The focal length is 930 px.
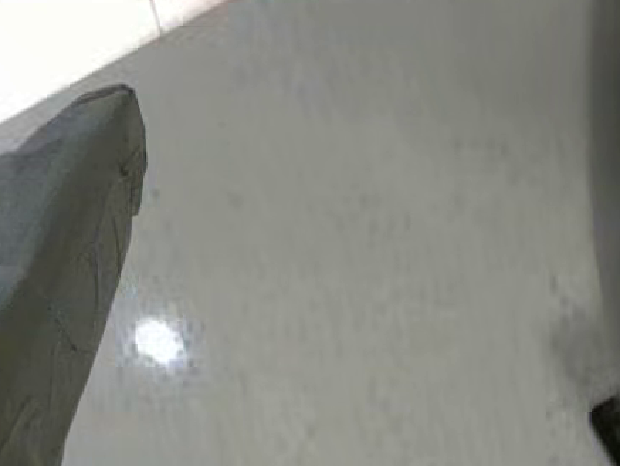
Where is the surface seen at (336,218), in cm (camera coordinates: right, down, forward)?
(1.0, -0.6, 33.8)

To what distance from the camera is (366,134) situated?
34.9 centimetres

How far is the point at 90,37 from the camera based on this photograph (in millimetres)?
1848

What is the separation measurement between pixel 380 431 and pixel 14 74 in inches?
68.78

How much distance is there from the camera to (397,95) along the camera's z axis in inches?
13.79

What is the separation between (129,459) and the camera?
331 mm

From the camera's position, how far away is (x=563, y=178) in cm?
30.5

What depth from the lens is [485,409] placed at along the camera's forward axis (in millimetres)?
283

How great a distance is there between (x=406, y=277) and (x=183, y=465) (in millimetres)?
97

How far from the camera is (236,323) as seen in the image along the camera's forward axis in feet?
1.10

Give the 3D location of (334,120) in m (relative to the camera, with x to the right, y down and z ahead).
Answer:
(0.010, -0.044, 0.358)

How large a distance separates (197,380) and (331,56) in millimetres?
138

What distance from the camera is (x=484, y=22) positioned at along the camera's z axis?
349mm

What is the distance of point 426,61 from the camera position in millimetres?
352

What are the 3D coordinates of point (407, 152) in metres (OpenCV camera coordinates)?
(0.036, -0.030, 0.337)

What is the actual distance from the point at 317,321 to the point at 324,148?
7.0 centimetres

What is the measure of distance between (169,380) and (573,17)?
0.20m
